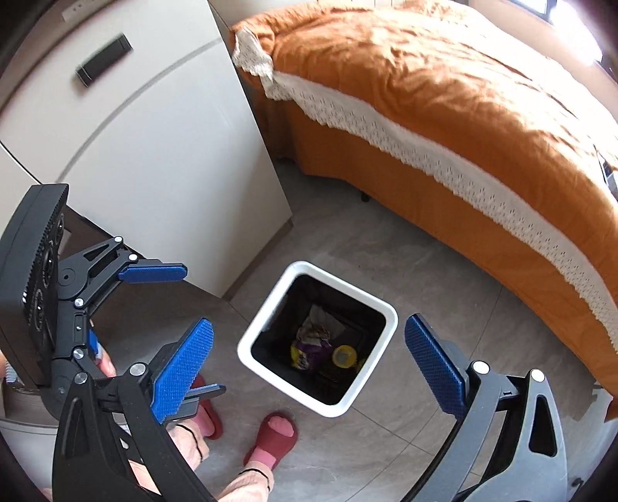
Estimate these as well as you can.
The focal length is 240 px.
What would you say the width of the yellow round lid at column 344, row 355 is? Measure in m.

Looks like 0.060 metres.

